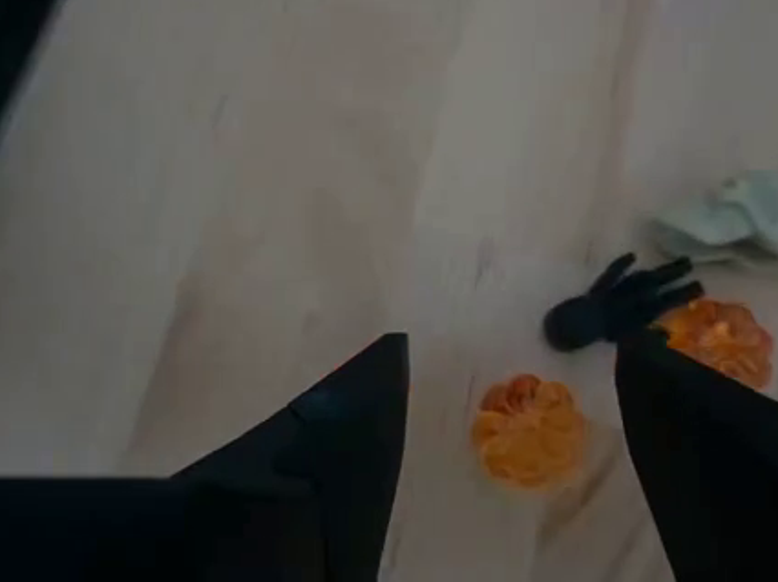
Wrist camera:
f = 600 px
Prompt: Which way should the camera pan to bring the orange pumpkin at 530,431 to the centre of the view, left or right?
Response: Right

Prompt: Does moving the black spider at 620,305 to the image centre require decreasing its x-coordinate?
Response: Yes

